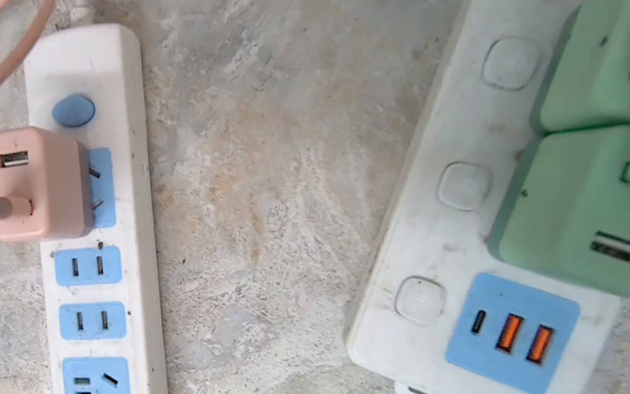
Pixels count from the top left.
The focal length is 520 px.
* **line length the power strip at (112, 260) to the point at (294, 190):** 0.09 m
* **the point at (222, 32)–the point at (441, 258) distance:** 0.14 m
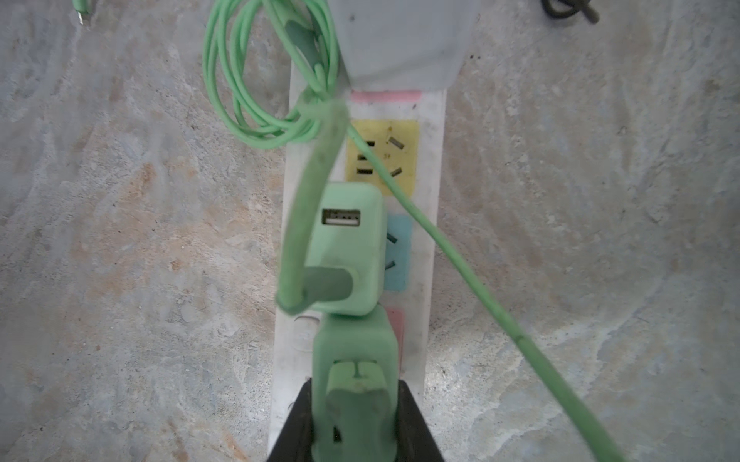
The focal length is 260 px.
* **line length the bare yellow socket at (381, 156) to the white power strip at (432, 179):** 0.03 m
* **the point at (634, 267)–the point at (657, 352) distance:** 0.04 m
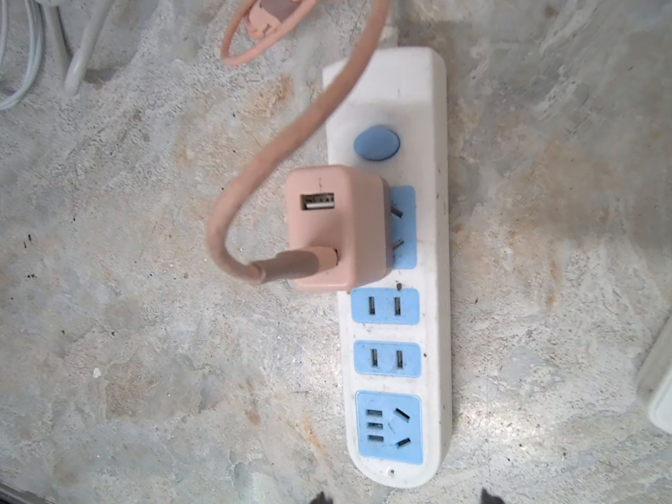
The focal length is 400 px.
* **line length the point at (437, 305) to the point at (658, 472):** 0.13 m
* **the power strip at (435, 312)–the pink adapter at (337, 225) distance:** 0.07 m
